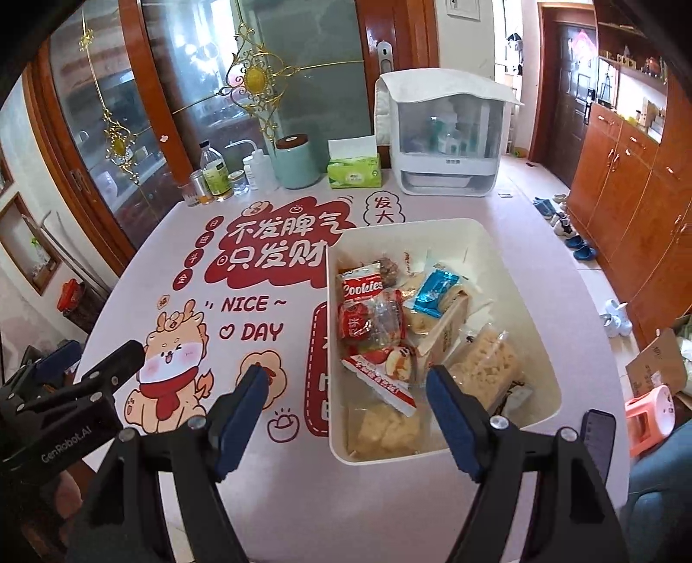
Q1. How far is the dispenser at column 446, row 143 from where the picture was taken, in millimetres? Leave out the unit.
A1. 456

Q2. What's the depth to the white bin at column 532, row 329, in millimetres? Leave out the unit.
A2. 244

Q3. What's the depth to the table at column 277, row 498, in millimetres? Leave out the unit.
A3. 238

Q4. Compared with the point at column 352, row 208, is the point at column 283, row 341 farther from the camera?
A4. No

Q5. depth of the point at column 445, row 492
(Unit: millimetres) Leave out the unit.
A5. 223

